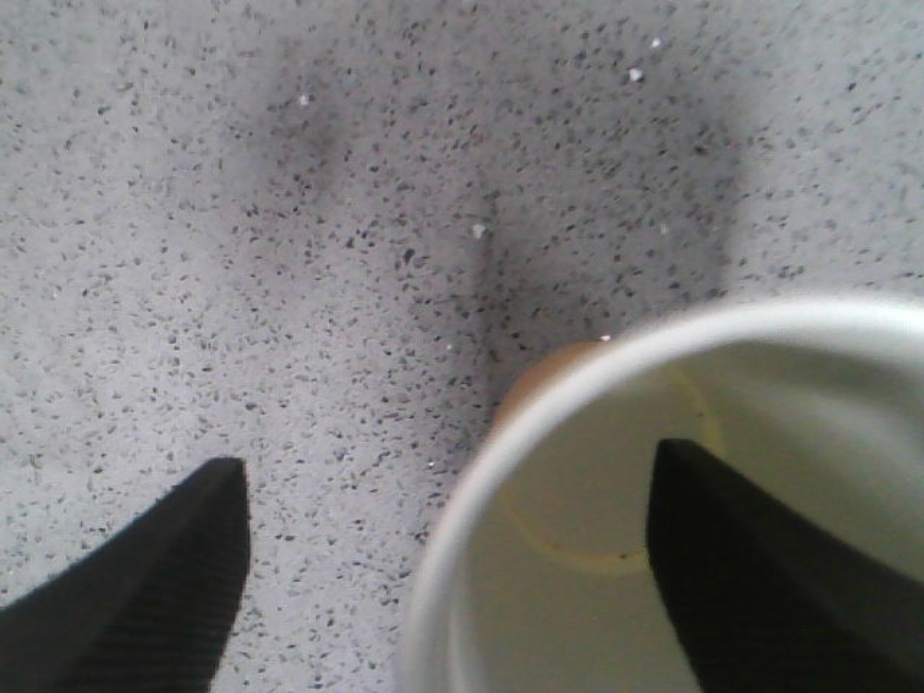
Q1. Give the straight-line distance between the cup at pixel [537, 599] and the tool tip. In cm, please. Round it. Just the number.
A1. 9

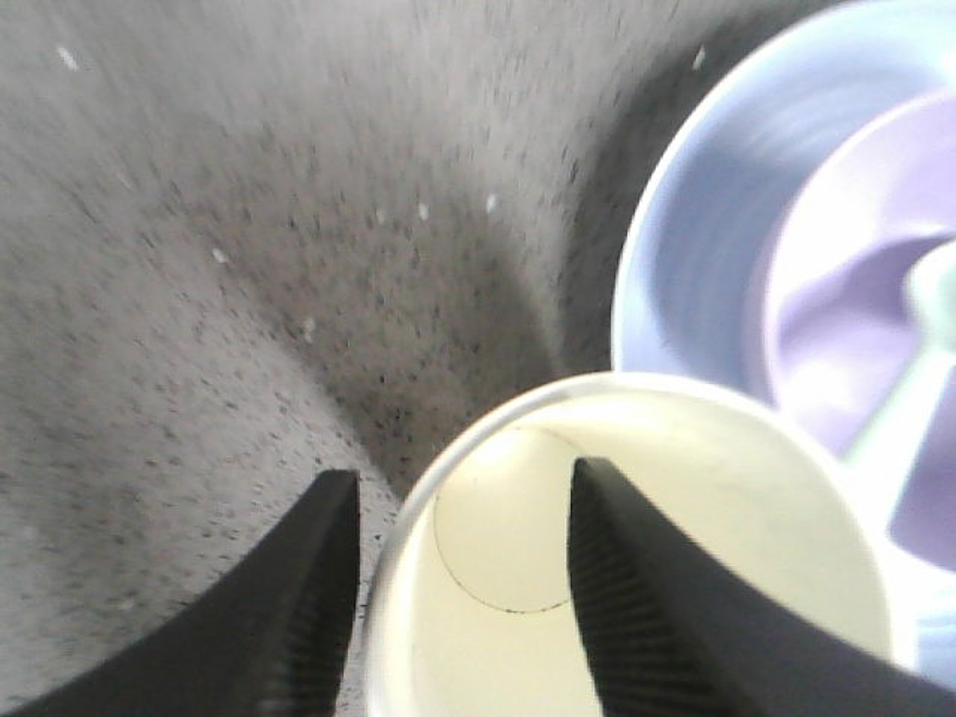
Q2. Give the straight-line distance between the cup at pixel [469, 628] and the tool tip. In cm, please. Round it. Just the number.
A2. 11

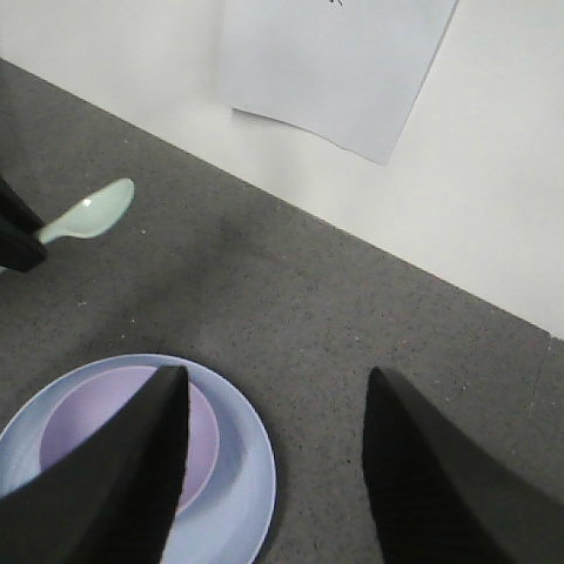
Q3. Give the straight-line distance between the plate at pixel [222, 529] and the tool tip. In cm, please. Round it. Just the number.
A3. 38

